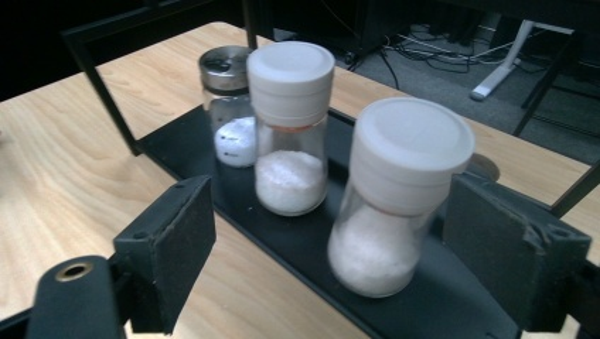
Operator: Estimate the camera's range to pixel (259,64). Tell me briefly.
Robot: Looks like 191 mm.
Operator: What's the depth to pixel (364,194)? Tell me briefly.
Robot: Roughly 164 mm from the viewpoint.
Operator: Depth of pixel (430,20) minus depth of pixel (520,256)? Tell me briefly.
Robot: About 2013 mm.
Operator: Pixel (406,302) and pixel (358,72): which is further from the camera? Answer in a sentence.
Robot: Pixel (358,72) sits farther back.
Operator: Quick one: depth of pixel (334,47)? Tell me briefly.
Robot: 1857 mm or so.
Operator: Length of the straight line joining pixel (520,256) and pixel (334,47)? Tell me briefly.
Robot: Roughly 1954 mm.
